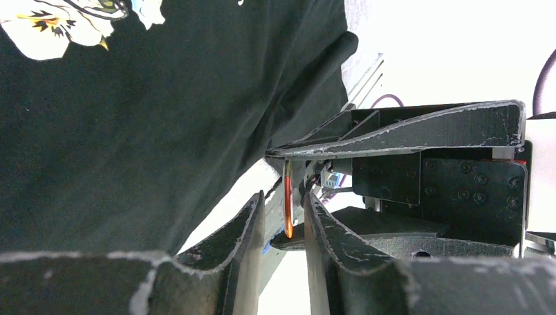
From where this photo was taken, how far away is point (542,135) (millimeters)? 144 mm.
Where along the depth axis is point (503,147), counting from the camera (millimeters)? 148 mm.
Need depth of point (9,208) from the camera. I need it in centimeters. 12.9 cm.
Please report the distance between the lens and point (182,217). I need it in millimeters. 217 mm.
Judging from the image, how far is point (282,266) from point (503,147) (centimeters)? 31.7 cm.
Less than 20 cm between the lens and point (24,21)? Yep.
